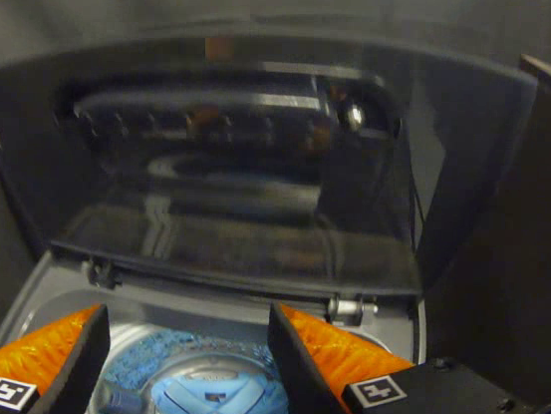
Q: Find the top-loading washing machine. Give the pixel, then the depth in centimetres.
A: column 48, row 290, 25cm
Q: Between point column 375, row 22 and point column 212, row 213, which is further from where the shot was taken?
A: It would be point column 375, row 22.
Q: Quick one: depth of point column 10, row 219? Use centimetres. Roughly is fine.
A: Somewhere near 56cm.
